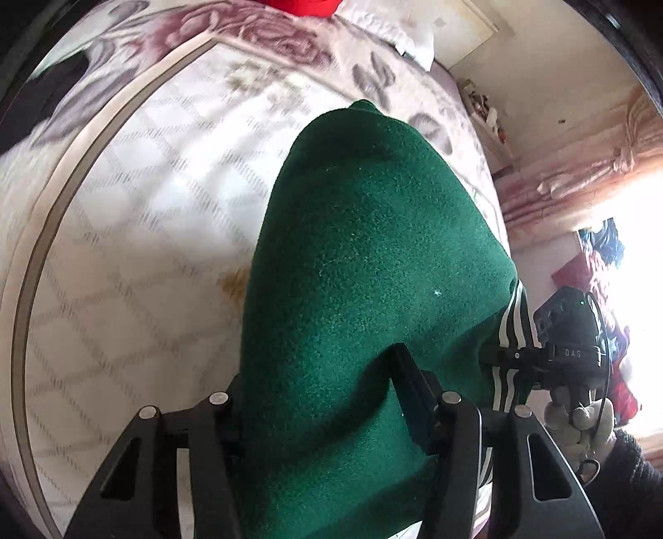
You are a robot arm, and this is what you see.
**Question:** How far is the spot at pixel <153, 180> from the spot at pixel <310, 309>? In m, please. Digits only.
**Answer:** 0.220

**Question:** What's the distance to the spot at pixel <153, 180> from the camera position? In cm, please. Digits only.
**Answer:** 18.2

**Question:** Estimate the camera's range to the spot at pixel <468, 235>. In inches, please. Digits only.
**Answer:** 5.1

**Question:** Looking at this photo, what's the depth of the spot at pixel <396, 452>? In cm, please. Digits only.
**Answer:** 10.0

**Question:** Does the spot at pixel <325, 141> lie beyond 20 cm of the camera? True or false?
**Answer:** False

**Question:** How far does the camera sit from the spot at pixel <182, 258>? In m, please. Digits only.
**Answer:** 0.188

